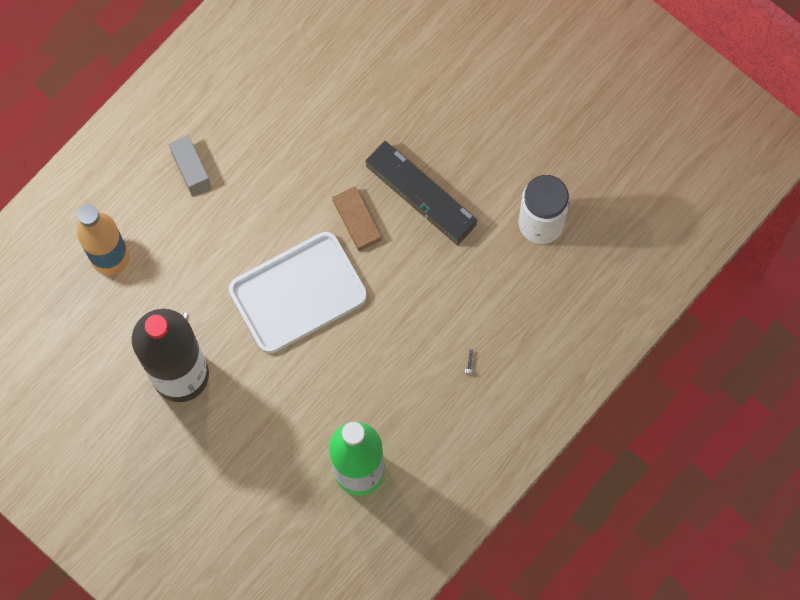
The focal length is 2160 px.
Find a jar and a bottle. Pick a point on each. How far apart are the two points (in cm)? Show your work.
Jar: at (544, 209), depth: about 320.2 cm
Bottle: at (101, 241), depth: about 318.3 cm
Difference across the image: about 65.5 cm
Depth difference = 320.2 - 318.3 = 1.9 cm
Total distance = sqrt(difference across the image^2 + depth difference^2) = sqrt(65.5^2 + 1.9^2) = 65.5 cm
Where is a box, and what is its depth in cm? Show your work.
Position in the image: (421, 193)
Opposite edges: (374, 152), (468, 233)
Apparent size = sqrt((468 - 374)^2 + (233 - 152)^2) = 124 px
Physical size: about 19.5 cm
Distance from the camera = focal length * physical size / apparent size = 2160 * 19.5 / 124 = 339.7 cm
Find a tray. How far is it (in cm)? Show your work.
Position in the image: (297, 292)
Opposite edges: (245, 320), (350, 263)
Apparent size = sqrt((350 - 245)^2 + (320 - 263)^2) = 119 px
Physical size: about 18.4 cm
Distance from the camera = focal length * physical size / apparent size = 2160 * 18.4 / 119 = 334.0 cm
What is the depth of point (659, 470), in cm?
407.2
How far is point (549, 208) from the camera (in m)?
3.202
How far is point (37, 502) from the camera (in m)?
3.246
